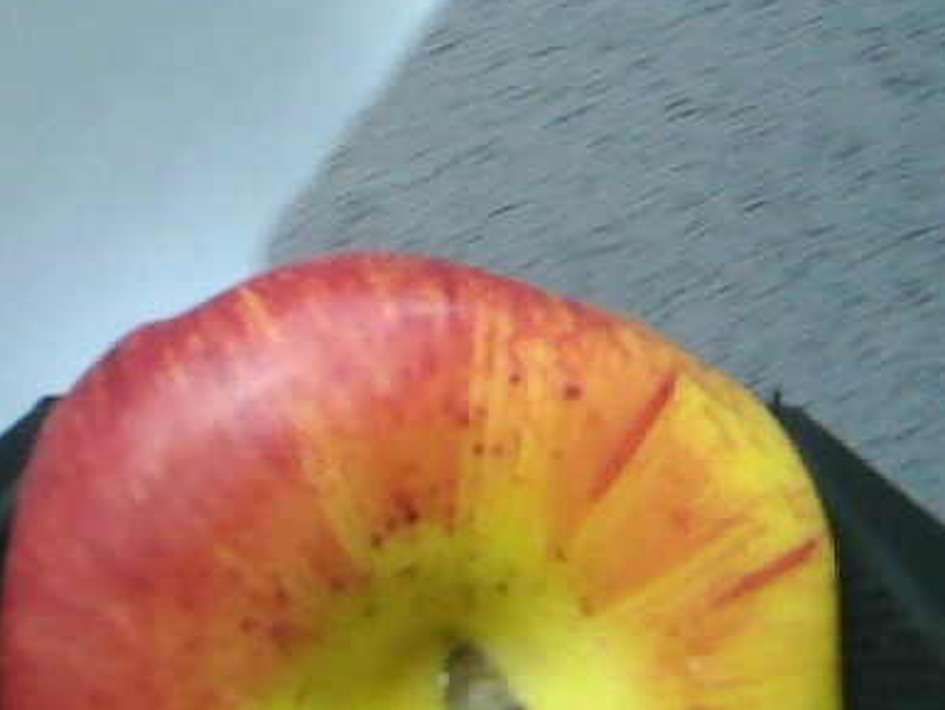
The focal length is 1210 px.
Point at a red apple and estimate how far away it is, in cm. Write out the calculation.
Position in the image: (384, 531)
Opposite edges: (13, 533), (828, 533)
Apparent span = 828 − 13 = 815 px
True span ≈ 6.0 cm
Distance from the camera = focal length × true span ÷ apparent span = 1210 × 6.0 ÷ 815 = 8.9 cm
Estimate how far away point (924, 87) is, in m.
0.304
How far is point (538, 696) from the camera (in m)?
0.089
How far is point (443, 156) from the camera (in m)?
0.289
